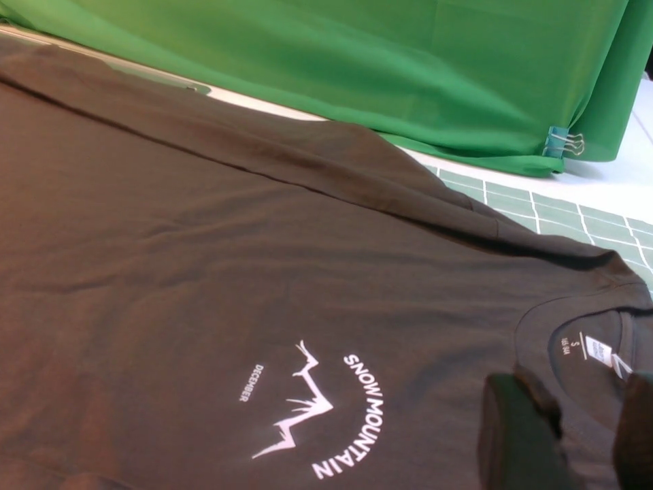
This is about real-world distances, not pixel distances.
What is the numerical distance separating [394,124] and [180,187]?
11.33 inches

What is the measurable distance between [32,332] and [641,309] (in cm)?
43.4

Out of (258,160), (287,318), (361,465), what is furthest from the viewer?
(258,160)

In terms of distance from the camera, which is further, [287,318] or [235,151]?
[235,151]

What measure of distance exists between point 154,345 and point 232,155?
0.896 ft

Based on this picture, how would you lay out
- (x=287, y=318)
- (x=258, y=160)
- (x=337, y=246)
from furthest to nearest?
(x=258, y=160), (x=337, y=246), (x=287, y=318)

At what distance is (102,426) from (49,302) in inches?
4.07

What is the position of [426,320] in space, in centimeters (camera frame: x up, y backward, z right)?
(-5.3, -42.4, 7.0)

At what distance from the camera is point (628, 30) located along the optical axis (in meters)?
0.64

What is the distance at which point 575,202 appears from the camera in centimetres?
65.4

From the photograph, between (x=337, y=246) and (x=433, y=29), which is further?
(x=433, y=29)

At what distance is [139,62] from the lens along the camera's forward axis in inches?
29.66

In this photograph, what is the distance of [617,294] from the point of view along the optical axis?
49.9cm

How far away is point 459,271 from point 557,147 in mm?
281

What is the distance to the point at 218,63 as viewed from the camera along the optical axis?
2.415 feet

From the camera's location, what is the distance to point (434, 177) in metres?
0.58

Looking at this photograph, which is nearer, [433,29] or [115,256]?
[115,256]

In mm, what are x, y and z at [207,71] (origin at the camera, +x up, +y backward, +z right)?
(206, -742, -141)

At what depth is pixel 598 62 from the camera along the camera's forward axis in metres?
0.64

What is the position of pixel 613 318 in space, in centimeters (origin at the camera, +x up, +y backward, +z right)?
(-5.7, -46.7, 22.0)

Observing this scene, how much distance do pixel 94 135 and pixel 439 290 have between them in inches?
13.52

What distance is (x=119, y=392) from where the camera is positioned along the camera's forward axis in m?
0.32

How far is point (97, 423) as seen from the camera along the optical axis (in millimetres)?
302
